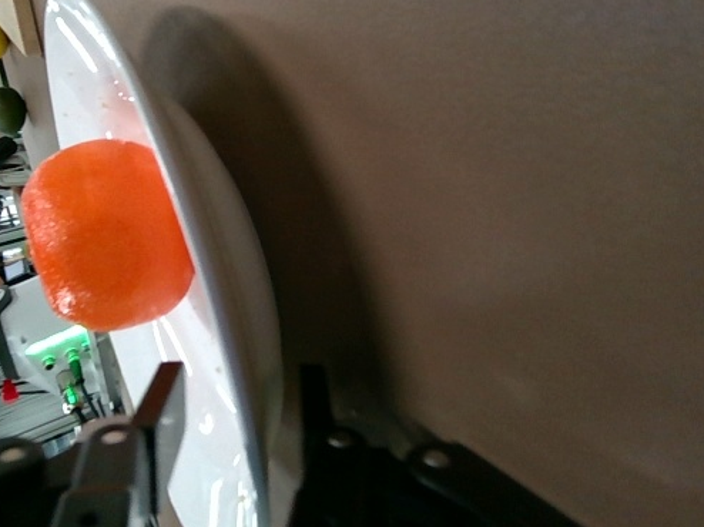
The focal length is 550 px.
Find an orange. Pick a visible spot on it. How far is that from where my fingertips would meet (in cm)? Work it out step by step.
Where the fingertips would meet: at (242, 396), depth ≈ 16.4 cm
Orange: at (111, 261), depth ≈ 18.6 cm
Forward = object depth − fingertip depth = 18.6 − 16.4 = 2.2 cm
Right of the fingertips ≈ -4.5 cm
Down from the fingertips ≈ -3.8 cm
Total distance = √(forward² + right² + down²) = √(2.2² + (-4.5)² + (-3.8)²) = 6.3 cm
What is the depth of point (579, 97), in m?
0.068
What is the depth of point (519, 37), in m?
0.073
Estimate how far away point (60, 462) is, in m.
0.113
